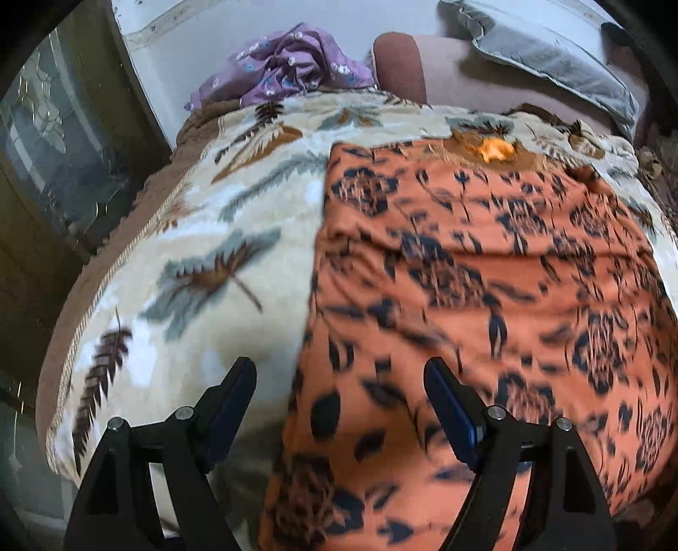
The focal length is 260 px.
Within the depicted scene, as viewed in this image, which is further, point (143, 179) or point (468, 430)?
point (143, 179)

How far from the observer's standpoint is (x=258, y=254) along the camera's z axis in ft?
0.725

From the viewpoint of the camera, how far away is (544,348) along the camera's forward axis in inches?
5.28

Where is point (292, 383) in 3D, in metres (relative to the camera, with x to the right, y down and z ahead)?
(-0.030, 0.061, 0.161)

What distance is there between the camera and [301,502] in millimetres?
108

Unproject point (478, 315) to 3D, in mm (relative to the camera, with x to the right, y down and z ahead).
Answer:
(88, 16, 146)

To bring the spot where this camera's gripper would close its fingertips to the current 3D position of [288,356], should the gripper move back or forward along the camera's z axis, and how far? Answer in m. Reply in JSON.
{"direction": "forward", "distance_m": 0.042}

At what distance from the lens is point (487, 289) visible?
179mm

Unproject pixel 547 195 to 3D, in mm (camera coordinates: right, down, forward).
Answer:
(252, -115, 221)

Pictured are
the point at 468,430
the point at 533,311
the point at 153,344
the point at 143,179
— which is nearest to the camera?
the point at 468,430

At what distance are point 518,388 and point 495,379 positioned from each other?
2.1cm

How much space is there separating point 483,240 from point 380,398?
14.6 centimetres

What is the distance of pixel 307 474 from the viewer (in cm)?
11.8

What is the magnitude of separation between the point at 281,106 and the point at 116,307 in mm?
488

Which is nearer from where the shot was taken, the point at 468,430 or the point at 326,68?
the point at 468,430

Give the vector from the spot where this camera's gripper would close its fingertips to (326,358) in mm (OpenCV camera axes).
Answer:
(-7, 8, 28)

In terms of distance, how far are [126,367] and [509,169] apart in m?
0.494

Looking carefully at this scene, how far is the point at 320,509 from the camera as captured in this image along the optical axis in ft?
0.348

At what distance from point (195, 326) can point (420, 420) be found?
17.9cm

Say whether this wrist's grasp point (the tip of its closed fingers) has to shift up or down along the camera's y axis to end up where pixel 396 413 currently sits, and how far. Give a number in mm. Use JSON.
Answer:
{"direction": "down", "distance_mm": 36}

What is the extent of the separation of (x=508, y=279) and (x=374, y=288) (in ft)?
0.379

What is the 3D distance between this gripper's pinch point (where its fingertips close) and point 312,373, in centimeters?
3.2

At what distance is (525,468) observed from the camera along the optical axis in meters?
0.100

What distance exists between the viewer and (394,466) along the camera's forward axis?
120 mm

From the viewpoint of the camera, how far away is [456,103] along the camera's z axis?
42.5cm

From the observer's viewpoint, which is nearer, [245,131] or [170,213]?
[170,213]

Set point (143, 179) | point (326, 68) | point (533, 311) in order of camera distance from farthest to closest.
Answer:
1. point (143, 179)
2. point (326, 68)
3. point (533, 311)
